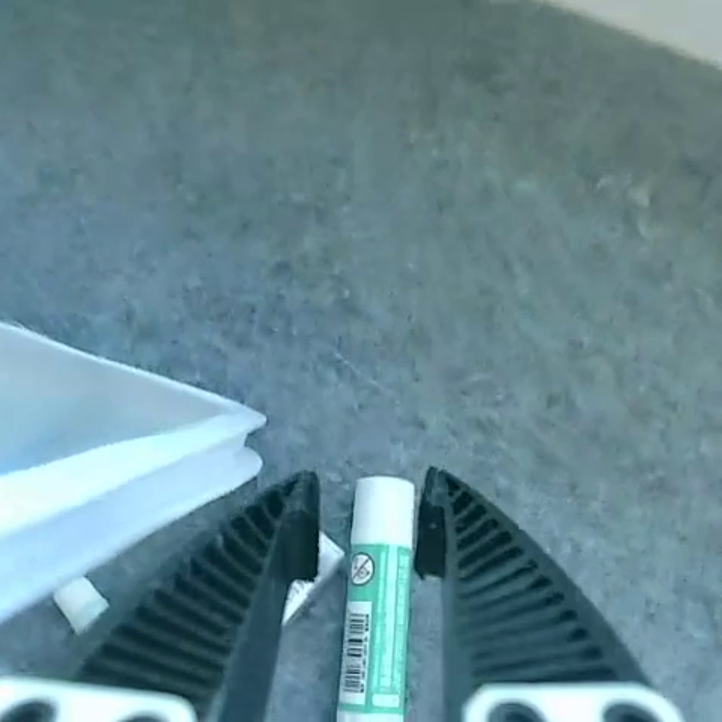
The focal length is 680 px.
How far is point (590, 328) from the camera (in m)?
0.269
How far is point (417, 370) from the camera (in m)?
0.260
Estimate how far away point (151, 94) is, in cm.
32.3
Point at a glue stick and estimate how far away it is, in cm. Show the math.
Position in the image: (378, 602)
Edges: (347, 597), (410, 601)
Size in pixels = sqrt((410 - 347)**2 + (601 - 597)**2) = 63 px
Actual size ~ 2.0 cm
Depth = focal length * actual size / size in pixels = 680 * 2.0 / 63 = 21.6 cm
